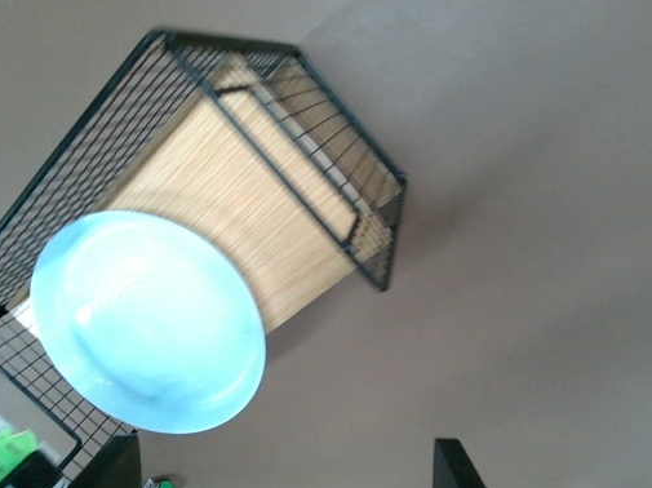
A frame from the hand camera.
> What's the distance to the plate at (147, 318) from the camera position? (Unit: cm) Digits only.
37.6
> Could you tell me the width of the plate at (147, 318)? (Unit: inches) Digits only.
7.2
